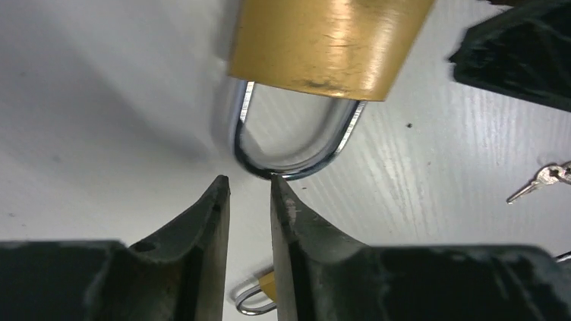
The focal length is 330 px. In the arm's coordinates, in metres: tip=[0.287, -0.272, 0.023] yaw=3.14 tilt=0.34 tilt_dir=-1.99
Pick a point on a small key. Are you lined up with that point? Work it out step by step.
Small key: at (547, 177)
Where the gripper would land: (247, 169)
Offset right in the picture ≈ 0.188 m
Offset up in the picture ≈ -0.034 m
Picture right, in the arm's axes = (cos(yaw), sin(yaw)) = (cos(3.14), sin(3.14)) = (-1.000, 0.002)
Picture up, in the arm's axes = (-sin(yaw), cos(yaw)) = (-0.002, -1.000)
Move = offset right · picture right + offset up · picture up = 0.188 · (-1.000, 0.002) + (-0.034) · (-0.002, -1.000) = (-0.188, 0.034) m
Target = tip + move = (0.287, -0.272) + (-0.188, 0.034) = (0.099, -0.238) m
Distance to move = √((-0.188)² + 0.034²) = 0.191 m
Lined up (within 0.02 m)? 0.191 ≥ 0.02, so no
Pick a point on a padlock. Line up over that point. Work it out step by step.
Padlock: at (335, 10)
Where the gripper would land: (247, 169)
Offset right in the picture ≈ 0.027 m
Offset up in the picture ≈ 0.074 m
Picture right, in the arm's axes = (cos(yaw), sin(yaw)) = (cos(3.14), sin(3.14)) = (-1.000, 0.002)
Picture up, in the arm's axes = (-sin(yaw), cos(yaw)) = (-0.002, -1.000)
Move = offset right · picture right + offset up · picture up = 0.027 · (-1.000, 0.002) + 0.074 · (-0.002, -1.000) = (-0.027, -0.074) m
Target = tip + move = (0.287, -0.272) + (-0.027, -0.074) = (0.260, -0.346) m
Distance to move = √((-0.027)² + (-0.074)²) = 0.079 m
Lined up to begin with (within 0.02 m)? 0.079 ≥ 0.02, so no
